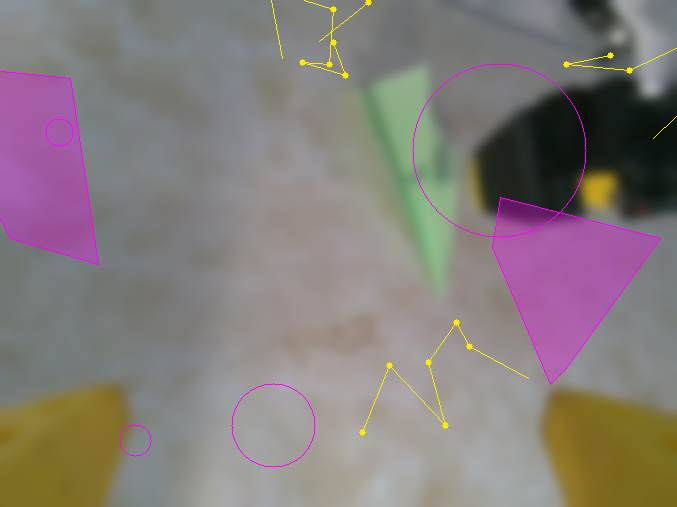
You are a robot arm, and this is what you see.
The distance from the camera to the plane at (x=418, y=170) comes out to 0.35 metres.
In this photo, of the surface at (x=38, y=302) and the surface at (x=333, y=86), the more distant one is the surface at (x=333, y=86).
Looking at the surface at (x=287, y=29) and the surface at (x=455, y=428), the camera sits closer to the surface at (x=455, y=428).
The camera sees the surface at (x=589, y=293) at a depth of 0.44 metres.
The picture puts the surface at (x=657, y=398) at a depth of 0.42 metres.
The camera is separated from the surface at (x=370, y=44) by 0.44 metres.
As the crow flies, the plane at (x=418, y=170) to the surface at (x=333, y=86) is 0.12 metres.
